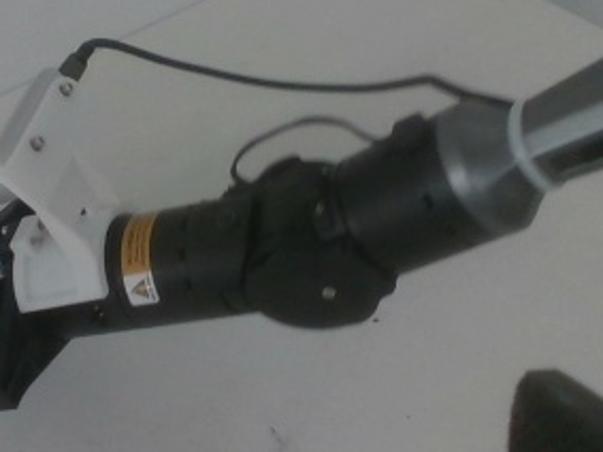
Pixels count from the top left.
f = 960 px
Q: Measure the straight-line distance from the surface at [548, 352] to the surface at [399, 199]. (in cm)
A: Roughly 23 cm in a straight line.
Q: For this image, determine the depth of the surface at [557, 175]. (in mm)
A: Close to 351 mm.
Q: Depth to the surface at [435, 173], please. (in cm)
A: Looks like 36 cm.
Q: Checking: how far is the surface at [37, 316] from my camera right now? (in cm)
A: Looks like 45 cm.
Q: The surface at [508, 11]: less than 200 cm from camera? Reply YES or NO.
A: YES
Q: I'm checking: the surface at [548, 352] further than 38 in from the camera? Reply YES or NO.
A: NO
